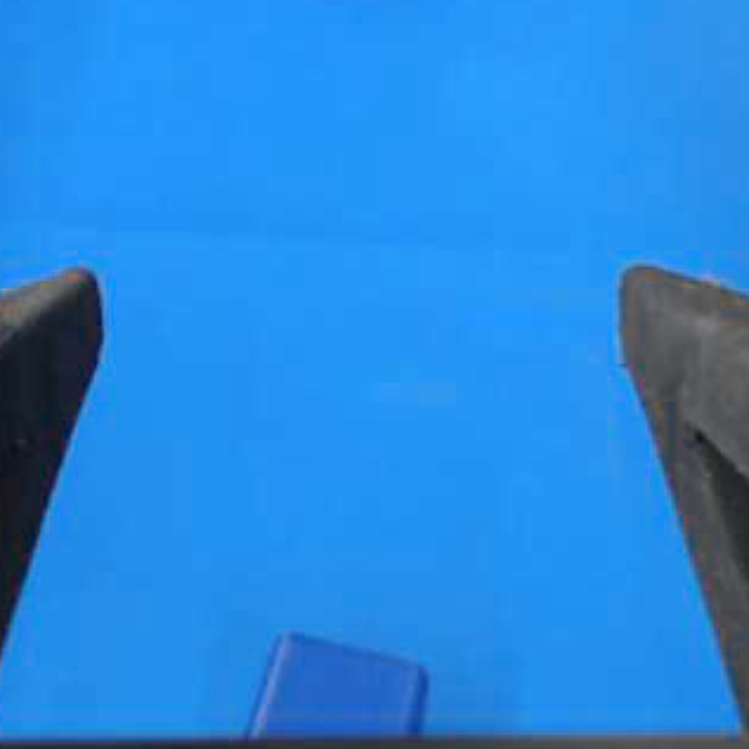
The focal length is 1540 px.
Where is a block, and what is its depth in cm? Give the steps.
Pixel: (339, 684)
Edges: (263, 685), (428, 685)
Span in pixels = 428 - 263 = 165 px
Physical span: about 4.0 cm
Distance = focal length * physical span / span in pixels = 1540 * 4.0 / 165 = 37.3 cm
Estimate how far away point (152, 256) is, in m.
0.53
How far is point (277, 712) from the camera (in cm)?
36.7
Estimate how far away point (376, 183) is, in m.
0.57
